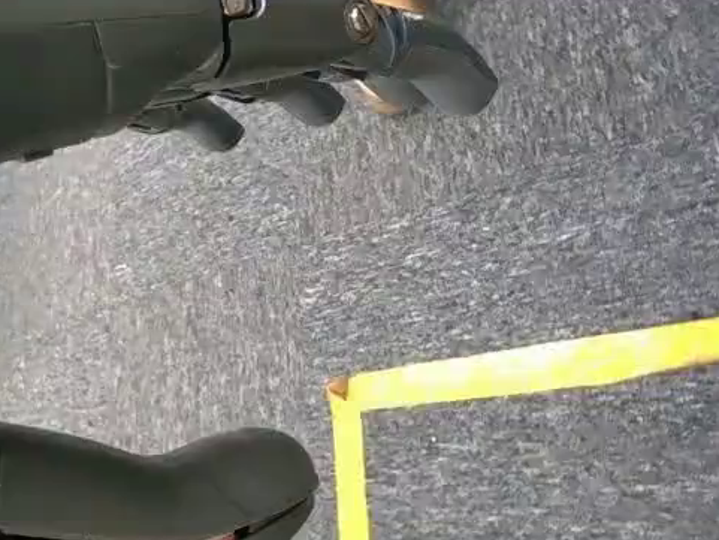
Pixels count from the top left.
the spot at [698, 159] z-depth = 539 millimetres
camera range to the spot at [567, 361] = 575 millimetres
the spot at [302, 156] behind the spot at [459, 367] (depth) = 162 millimetres
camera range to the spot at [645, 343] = 542 millimetres
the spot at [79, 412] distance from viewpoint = 979 millimetres
